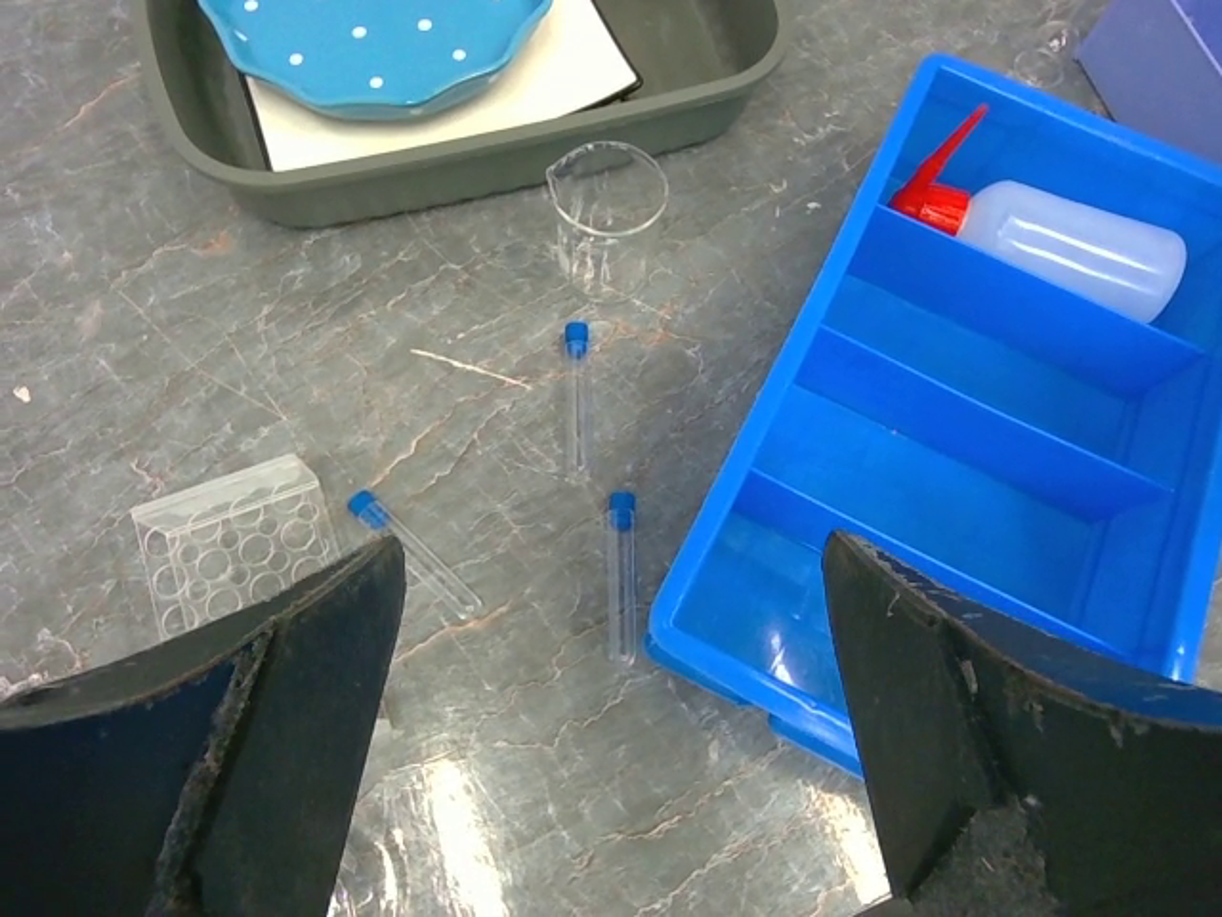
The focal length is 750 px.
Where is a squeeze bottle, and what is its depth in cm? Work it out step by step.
Pixel: (1121, 262)
Opposite edges: (934, 153), (1162, 306)
Span in the image = √((1162 - 934)² + (306 - 153)²) = 275 px
True span ≈ 14.3 cm
Depth = focal length × true span / span in the image = 750 × 14.3 / 275 = 39.0 cm
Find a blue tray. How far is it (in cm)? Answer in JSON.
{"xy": [957, 411], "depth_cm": 35.8}
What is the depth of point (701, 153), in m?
0.465
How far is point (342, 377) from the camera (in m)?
0.400
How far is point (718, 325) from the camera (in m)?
0.424
